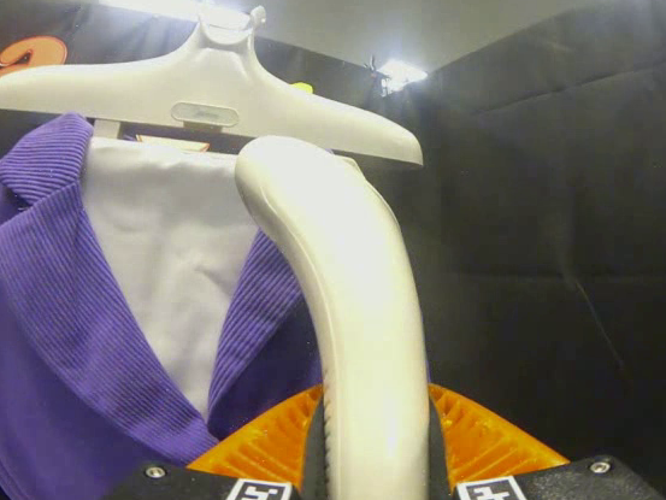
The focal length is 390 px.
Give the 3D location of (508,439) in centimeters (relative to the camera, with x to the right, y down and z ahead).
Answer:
(4.7, 6.3, 9.2)

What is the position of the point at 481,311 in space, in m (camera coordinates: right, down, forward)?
(0.286, 0.143, 0.728)

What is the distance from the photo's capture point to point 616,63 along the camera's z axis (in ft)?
1.578

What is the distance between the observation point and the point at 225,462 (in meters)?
0.090

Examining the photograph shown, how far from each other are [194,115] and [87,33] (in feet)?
2.778

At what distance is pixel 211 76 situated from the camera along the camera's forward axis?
253 mm

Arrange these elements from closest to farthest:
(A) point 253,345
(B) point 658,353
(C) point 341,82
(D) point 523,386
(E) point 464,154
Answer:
(A) point 253,345
(B) point 658,353
(D) point 523,386
(E) point 464,154
(C) point 341,82

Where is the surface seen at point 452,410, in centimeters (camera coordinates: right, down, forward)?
(3.7, 6.1, 11.5)

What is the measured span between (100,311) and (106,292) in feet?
0.043

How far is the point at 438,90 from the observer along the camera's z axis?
94.9 centimetres

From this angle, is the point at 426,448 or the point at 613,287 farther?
the point at 613,287

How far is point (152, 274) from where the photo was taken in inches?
8.43

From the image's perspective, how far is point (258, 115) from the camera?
0.875 feet

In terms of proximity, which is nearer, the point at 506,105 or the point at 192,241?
the point at 192,241

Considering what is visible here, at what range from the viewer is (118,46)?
0.747 metres

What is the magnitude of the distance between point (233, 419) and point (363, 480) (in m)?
0.136

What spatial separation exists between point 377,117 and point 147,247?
223 millimetres

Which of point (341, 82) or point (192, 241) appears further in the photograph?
point (341, 82)

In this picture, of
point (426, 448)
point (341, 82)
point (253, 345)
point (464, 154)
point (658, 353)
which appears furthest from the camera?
point (341, 82)

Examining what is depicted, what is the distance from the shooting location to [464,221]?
2.651ft

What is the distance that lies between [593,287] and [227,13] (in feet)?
2.061

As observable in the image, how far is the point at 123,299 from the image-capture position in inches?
7.93

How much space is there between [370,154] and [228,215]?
0.447ft
